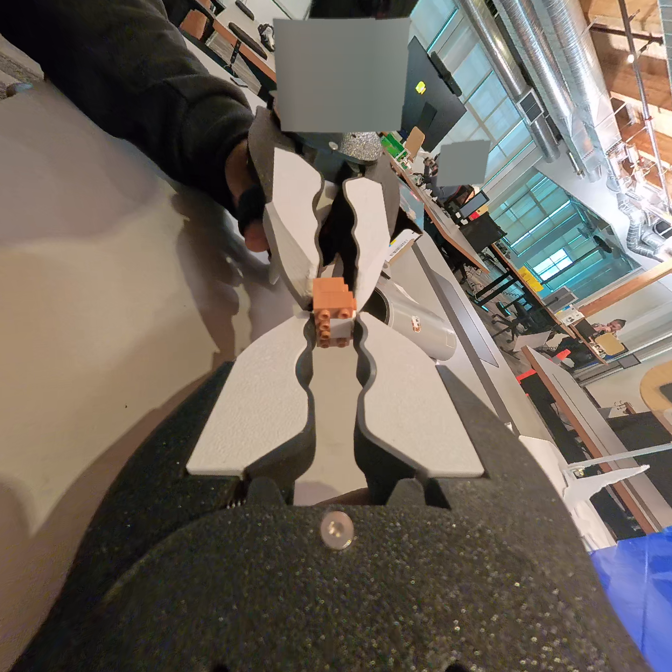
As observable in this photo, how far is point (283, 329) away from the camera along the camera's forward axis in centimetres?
11.1

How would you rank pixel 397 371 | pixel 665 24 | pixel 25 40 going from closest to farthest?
pixel 397 371 < pixel 25 40 < pixel 665 24

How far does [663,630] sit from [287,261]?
0.28 metres

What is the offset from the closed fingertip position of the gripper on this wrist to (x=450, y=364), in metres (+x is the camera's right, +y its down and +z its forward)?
(0.169, 0.051, 0.270)

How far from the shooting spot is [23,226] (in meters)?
0.15

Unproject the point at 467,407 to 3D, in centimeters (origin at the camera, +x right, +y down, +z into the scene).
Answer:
(3.7, 2.0, 7.9)

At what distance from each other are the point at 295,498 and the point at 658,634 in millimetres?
210

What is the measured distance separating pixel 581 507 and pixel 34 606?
1.842ft

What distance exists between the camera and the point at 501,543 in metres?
0.05

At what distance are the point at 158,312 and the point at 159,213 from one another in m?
0.10

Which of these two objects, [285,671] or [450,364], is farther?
[450,364]

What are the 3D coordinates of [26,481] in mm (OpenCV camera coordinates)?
(-114, 53, 104)

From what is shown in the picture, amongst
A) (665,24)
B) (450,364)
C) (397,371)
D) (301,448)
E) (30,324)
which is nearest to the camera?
(301,448)

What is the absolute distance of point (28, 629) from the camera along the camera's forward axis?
0.09 metres

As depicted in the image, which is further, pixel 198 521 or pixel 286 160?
pixel 286 160

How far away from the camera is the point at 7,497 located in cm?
9.9

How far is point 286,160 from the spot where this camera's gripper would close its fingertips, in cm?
9.1

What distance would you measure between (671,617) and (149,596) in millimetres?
277

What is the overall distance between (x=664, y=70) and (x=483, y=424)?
5.66 m

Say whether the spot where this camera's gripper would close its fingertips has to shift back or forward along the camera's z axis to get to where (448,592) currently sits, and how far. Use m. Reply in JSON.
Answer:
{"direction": "back", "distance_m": 0.101}

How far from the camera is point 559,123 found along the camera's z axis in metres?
4.68

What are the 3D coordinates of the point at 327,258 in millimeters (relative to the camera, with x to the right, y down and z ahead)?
(-6, -53, 193)

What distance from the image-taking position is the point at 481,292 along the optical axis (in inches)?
190.27

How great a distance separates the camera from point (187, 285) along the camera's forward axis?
7.85 inches

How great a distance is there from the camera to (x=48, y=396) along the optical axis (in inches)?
4.74

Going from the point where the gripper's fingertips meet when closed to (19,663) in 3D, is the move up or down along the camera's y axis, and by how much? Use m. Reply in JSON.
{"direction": "down", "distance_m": 0.056}

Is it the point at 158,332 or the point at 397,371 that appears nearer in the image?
the point at 397,371
